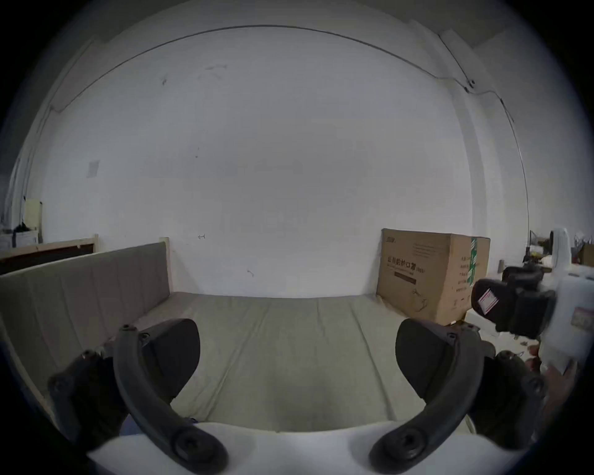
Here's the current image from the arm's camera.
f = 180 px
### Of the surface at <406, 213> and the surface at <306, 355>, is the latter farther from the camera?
no

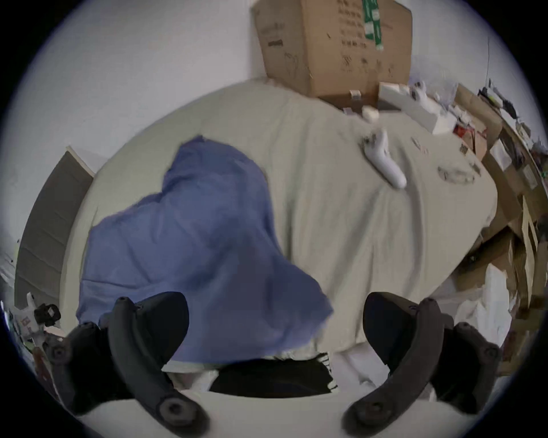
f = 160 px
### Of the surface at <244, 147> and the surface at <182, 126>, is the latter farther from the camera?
yes

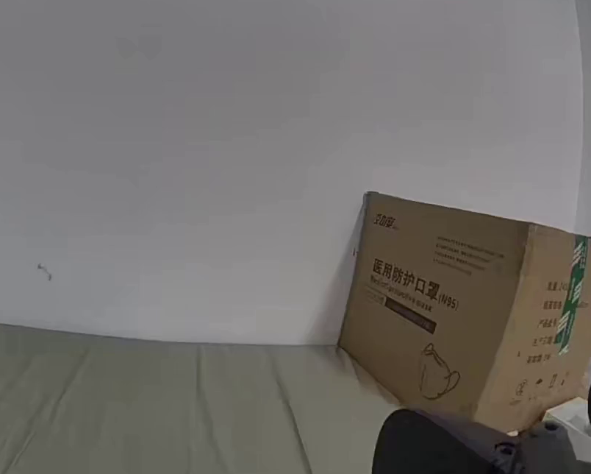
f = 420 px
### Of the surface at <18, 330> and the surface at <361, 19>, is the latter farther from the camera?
yes

